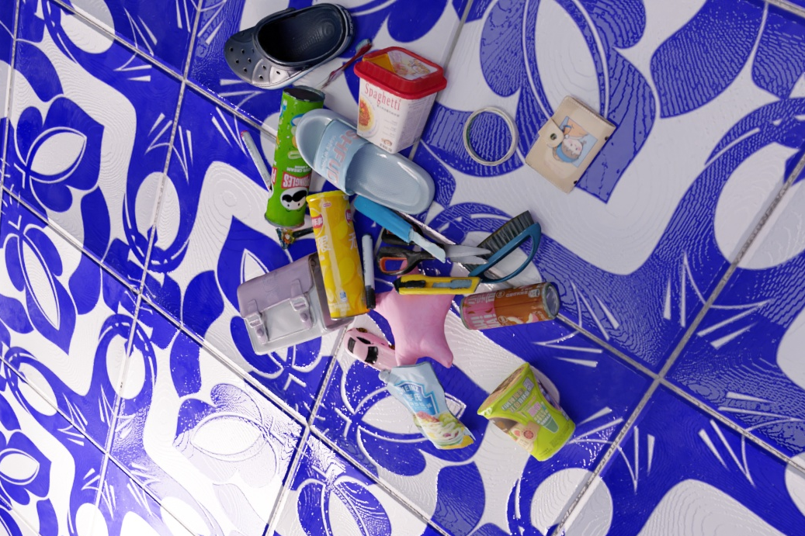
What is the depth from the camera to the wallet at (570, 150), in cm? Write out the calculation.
Opposite edges: (591, 108), (542, 176)
Actual span across the view ≈ 11.7 cm
Span in pixels = √((591 - 542)² + (176 - 108)²) = 84 px
Focal length ≈ 710 px
Depth = focal length × actual span / span in pixels = 710 × 11.7 / 84 = 98.9 cm
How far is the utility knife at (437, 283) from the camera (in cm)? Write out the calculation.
Opposite edges: (393, 284), (478, 285)
Actual span across the view ≈ 13.1 cm
Span in pixels = √((478 - 393)² + (285 - 284)²) = 85 px
Depth = focal length × actual span / span in pixels = 710 × 13.1 / 85 = 109.4 cm
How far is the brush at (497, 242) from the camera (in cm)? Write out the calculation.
Opposite edges: (470, 276), (538, 222)
Actual span across the view ≈ 13.1 cm
Span in pixels = √((538 - 470)² + (276 - 222)²) = 87 px
Depth = focal length × actual span / span in pixels = 710 × 13.1 / 87 = 106.9 cm
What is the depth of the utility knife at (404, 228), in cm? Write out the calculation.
Opposite edges: (354, 198), (445, 257)
Actual span across the view ≈ 17.4 cm
Span in pixels = √((445 - 354)² + (257 - 198)²) = 108 px
Depth = focal length × actual span / span in pixels = 710 × 17.4 / 108 = 114.4 cm
